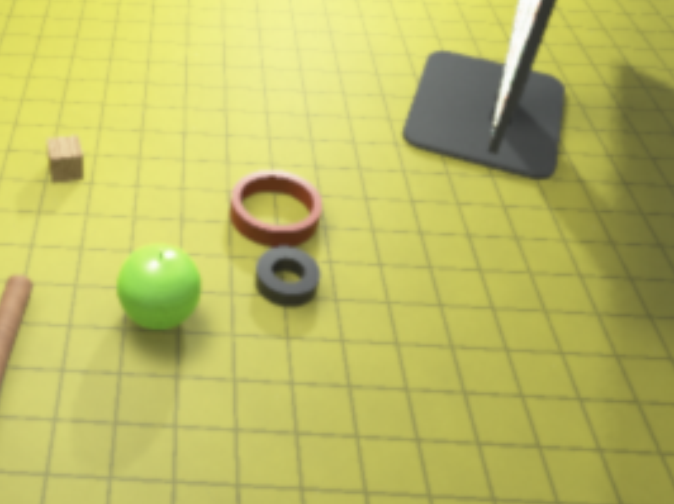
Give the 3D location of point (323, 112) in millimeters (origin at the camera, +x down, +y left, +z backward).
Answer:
(-166, 17, -1051)

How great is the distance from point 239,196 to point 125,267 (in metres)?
0.185

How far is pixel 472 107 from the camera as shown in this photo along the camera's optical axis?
108.8 cm

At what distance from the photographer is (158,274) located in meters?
0.730

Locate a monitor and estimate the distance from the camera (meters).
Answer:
(470, 82), 1.129 meters

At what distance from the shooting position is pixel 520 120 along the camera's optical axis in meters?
1.084

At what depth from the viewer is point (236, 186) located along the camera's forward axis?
893mm

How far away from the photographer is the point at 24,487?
644 mm

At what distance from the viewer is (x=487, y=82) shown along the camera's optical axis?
113.5 cm

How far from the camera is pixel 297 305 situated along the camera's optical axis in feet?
2.696

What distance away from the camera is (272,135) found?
3.292ft

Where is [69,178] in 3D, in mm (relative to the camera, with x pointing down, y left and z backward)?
(-75, 279, -887)
